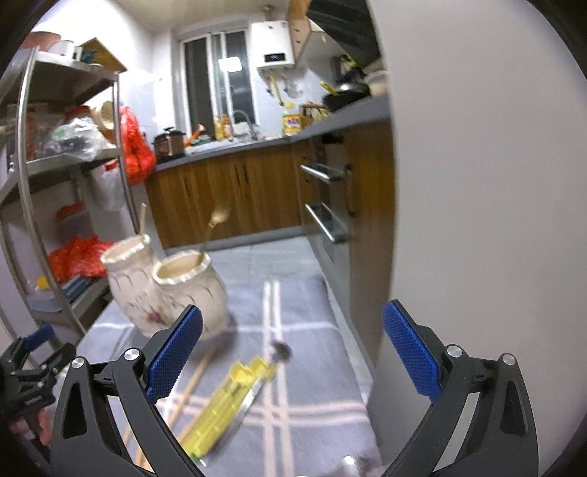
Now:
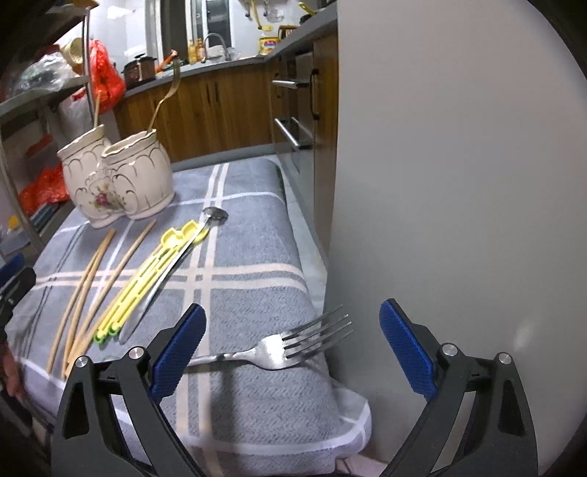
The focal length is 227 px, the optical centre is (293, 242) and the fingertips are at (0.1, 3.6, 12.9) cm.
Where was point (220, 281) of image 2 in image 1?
[297, 419]
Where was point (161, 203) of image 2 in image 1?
[219, 327]
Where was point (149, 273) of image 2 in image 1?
[226, 408]
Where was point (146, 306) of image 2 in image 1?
[228, 438]
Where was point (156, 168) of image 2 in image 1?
[215, 299]
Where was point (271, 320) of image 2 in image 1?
[345, 449]
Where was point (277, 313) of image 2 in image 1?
[349, 443]
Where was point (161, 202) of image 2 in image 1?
[218, 326]
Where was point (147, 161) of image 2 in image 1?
[205, 292]
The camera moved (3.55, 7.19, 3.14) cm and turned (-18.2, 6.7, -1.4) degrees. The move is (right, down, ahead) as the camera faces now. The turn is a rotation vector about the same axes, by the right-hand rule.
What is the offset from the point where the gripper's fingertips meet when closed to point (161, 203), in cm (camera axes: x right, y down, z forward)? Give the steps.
Match in image 1: (219, 327)
Lens distortion: too large to triangulate
Estimated depth ≈ 25.0 cm
Right of the camera ≈ -16.8 cm
Down from the camera ≈ -4.9 cm
From the fingertips = (right, down, depth) - fingertips = (-16.8, -4.9, 25.0) - (0.1, 3.6, 12.9) = (-16.9, -8.5, 12.1) cm
If I closed now, would that point be between the fingertips? no
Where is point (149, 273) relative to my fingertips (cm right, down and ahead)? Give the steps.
Match in image 1: (226, 408)
Lens distortion: too large to triangulate
Estimated depth ≈ 16.5 cm
Right of the camera ≈ -12.4 cm
Down from the camera ≈ 2.7 cm
From the fingertips = (right, down, depth) - fingertips = (-12.4, 2.7, 16.5) - (0.1, 3.6, 12.9) = (-12.5, -0.9, 3.6) cm
If I closed now, would that point be between the fingertips? no
